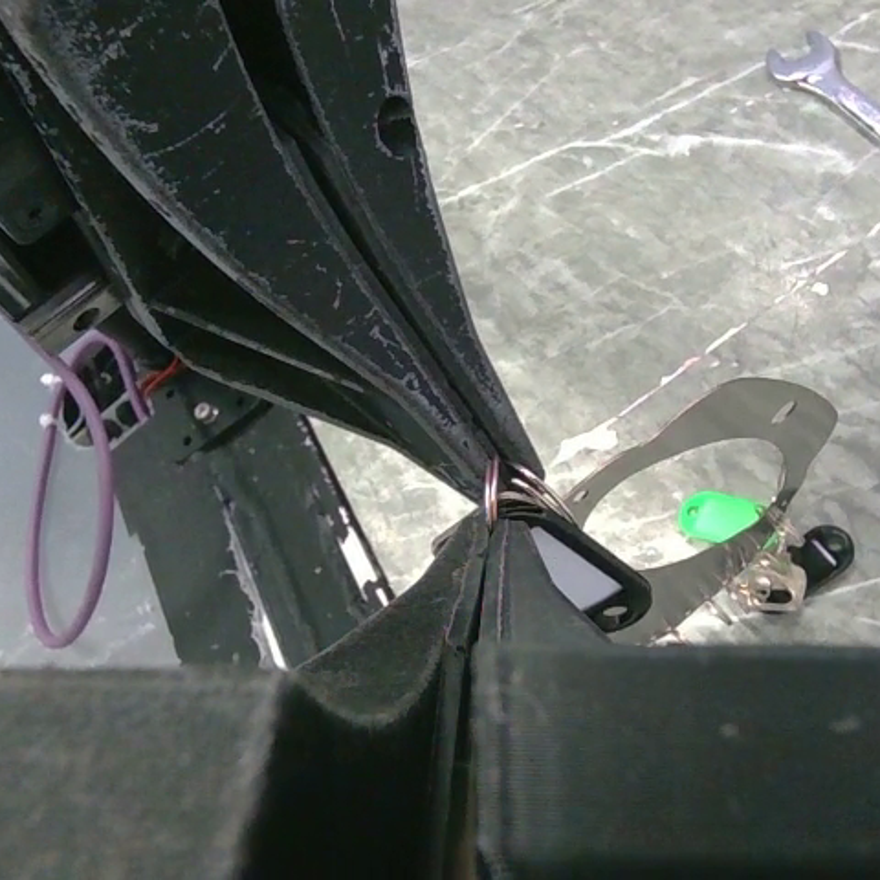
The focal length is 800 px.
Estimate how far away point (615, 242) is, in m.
0.43
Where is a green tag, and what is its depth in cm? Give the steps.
Pixel: (721, 514)
Opposite edges: (681, 509), (749, 525)
Size in pixels = sqrt((749 - 681)^2 + (525 - 509)^2) = 70 px
True size: about 3.0 cm
Depth = focal length * true size / size in pixels = 800 * 3.0 / 70 = 34.3 cm
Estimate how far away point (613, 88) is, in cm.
47.2
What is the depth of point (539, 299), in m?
0.43
